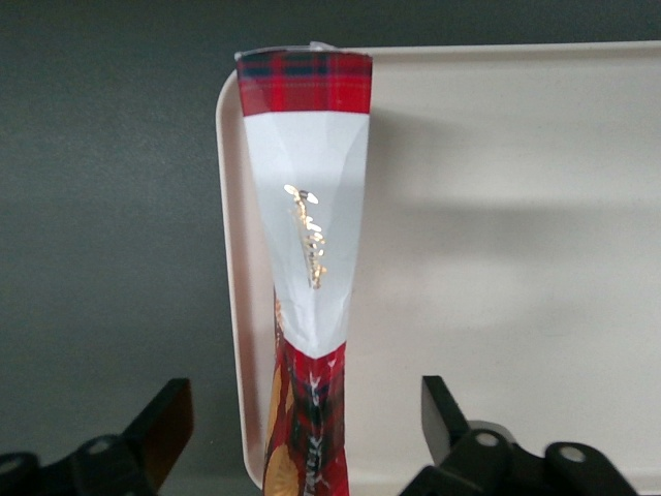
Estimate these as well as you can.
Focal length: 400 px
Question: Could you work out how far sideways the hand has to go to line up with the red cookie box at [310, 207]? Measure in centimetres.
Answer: Right by 0.5 centimetres.

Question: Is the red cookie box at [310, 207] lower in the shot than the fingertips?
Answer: No.

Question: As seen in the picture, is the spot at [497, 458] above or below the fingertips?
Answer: Below.

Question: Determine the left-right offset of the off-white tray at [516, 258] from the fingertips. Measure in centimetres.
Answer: Right by 11.9 centimetres.

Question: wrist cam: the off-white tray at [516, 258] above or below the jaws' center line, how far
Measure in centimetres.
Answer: Up by 3.7 centimetres.

